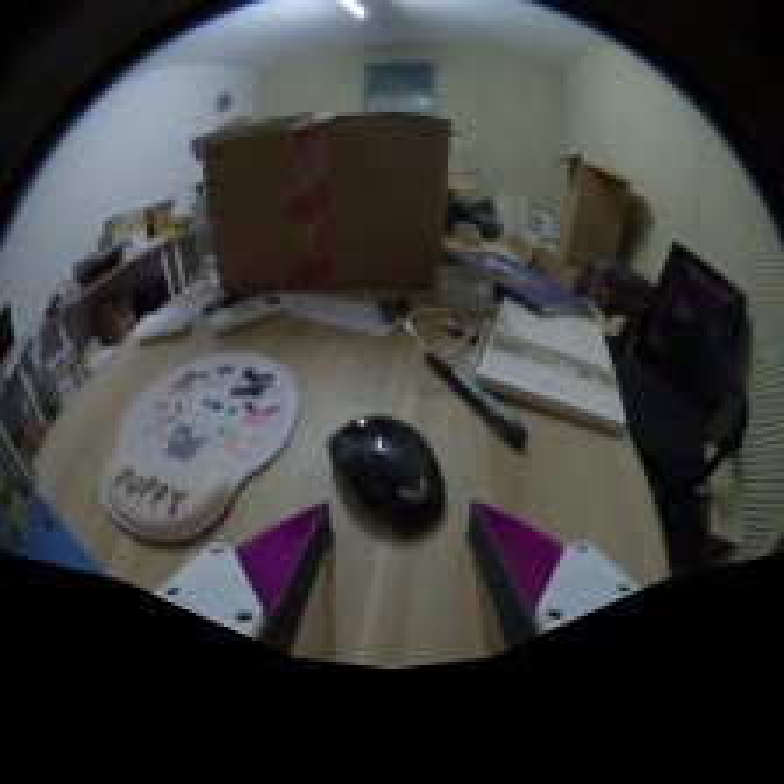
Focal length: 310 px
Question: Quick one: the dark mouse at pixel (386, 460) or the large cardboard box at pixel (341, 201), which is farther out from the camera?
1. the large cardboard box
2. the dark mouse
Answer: 1.

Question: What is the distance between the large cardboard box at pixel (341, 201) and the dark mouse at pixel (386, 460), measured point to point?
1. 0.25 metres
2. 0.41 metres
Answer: 2.

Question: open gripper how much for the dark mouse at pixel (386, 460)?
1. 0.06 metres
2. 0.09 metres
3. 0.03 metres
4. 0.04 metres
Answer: 1.

